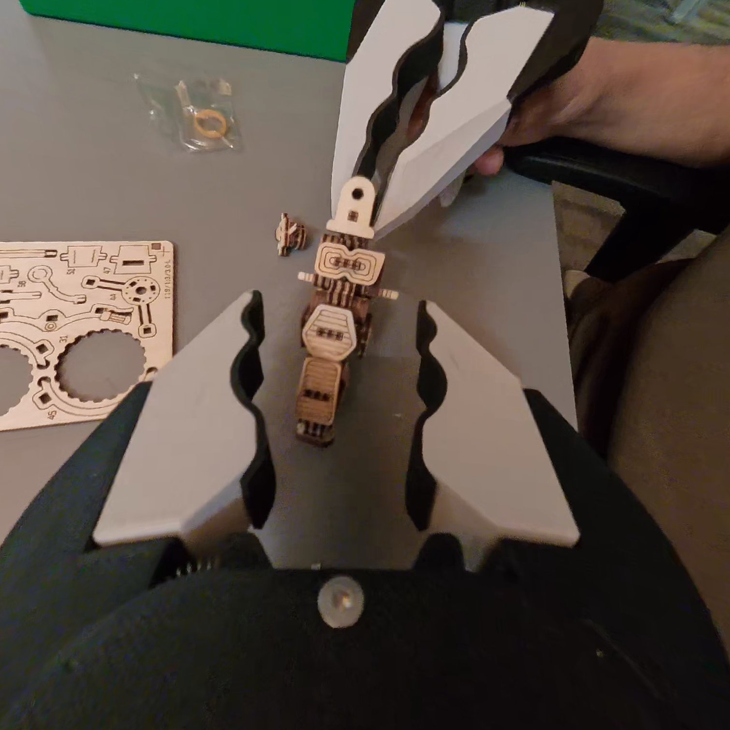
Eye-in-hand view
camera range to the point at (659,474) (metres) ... 0.19
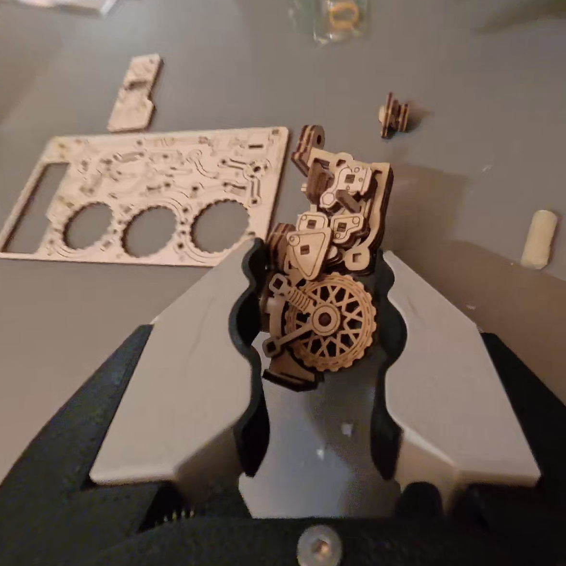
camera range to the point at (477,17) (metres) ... 0.22
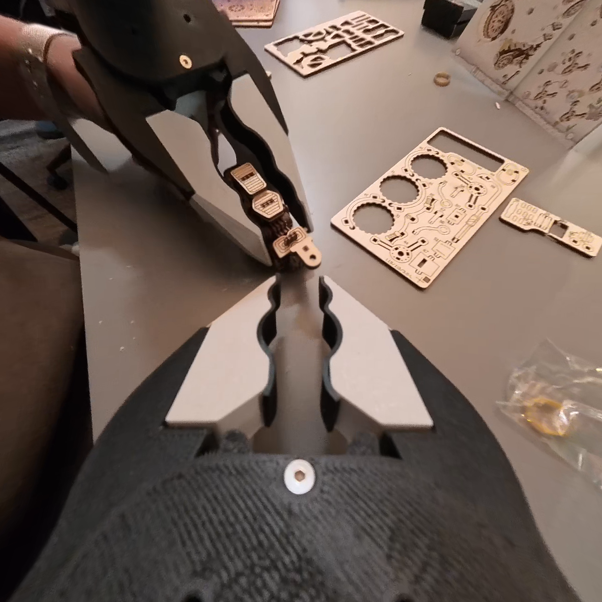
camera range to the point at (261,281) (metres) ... 0.19
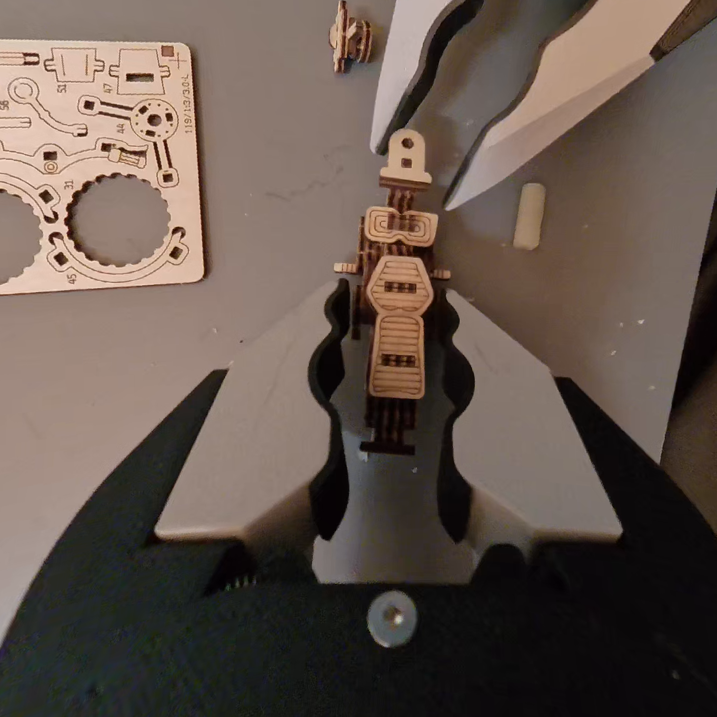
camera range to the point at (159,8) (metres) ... 0.16
